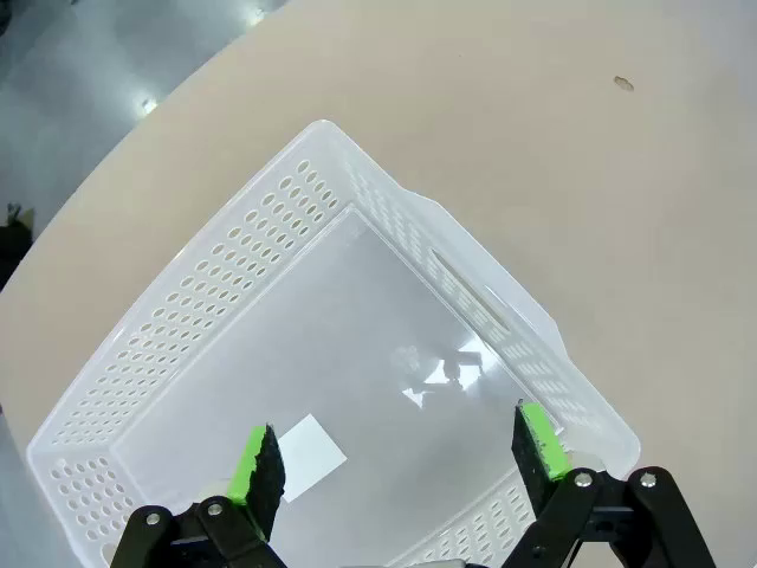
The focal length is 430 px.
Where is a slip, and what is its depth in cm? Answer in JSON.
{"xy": [310, 457], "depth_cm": 23.4}
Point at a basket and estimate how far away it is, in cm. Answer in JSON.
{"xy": [238, 260], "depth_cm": 22.2}
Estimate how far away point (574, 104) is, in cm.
27.3
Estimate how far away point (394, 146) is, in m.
0.27
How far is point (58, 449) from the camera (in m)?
0.21
